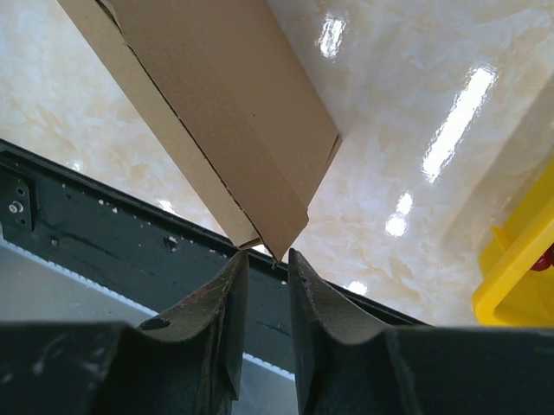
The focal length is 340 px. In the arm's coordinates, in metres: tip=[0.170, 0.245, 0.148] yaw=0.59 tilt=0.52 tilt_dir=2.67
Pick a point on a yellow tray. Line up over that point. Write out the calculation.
Yellow tray: at (522, 238)
Going straight down, the gripper lands at: (316, 166)
Gap right in the image ≈ 0.133 m
Gap up in the image ≈ -0.014 m
Image right, in the arm's axes = (cos(yaw), sin(yaw)) = (cos(0.59), sin(0.59)) = (0.831, 0.556)
Image up, in the arm's axes = (-sin(yaw), cos(yaw)) = (-0.556, 0.831)
Move = gap right * image right + gap up * image up = 0.133 * (0.831, 0.556) + (-0.014) * (-0.556, 0.831) = (0.118, 0.062) m
Goal = tip + move = (0.170, 0.245) + (0.118, 0.062) = (0.288, 0.307) m
Distance to move = sqrt(0.118^2 + 0.062^2) = 0.133 m
Lined up before moving (within 0.02 m)? 0.133 >= 0.02, so no
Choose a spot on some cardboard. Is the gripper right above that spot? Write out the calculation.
Cardboard: at (209, 69)
Going straight down, the gripper lands at: (316, 166)
Gap right in the image ≈ -0.034 m
Gap up in the image ≈ 0.075 m
Image right, in the arm's axes = (cos(yaw), sin(yaw)) = (cos(0.59), sin(0.59)) = (0.831, 0.556)
Image up, in the arm's axes = (-sin(yaw), cos(yaw)) = (-0.556, 0.831)
Move = gap right * image right + gap up * image up = -0.034 * (0.831, 0.556) + 0.075 * (-0.556, 0.831) = (-0.070, 0.043) m
Goal = tip + move = (0.170, 0.245) + (-0.070, 0.043) = (0.100, 0.288) m
Distance to move = sqrt((-0.070)^2 + 0.043^2) = 0.082 m
Lined up (within 0.02 m)? 0.082 >= 0.02, so no
